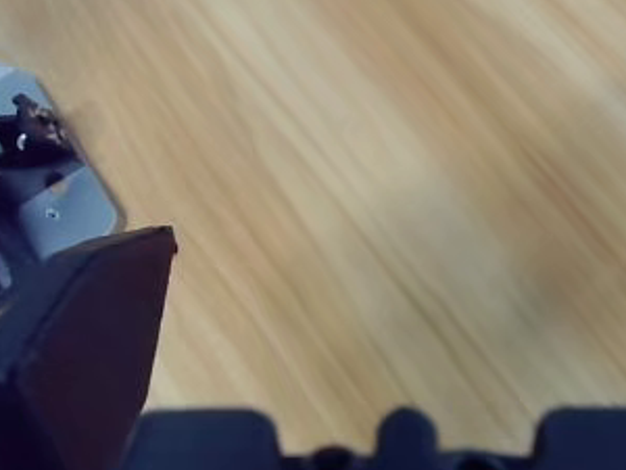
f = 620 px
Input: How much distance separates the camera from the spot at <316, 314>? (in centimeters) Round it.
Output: 29 cm
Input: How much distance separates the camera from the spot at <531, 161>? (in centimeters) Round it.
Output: 28 cm
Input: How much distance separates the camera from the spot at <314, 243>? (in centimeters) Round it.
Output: 30 cm
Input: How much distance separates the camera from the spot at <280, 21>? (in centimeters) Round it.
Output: 34 cm
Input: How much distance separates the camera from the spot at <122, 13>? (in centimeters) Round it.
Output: 36 cm
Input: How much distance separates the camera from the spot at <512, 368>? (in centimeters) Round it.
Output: 26 cm
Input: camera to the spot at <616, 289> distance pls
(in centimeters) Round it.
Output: 26 cm
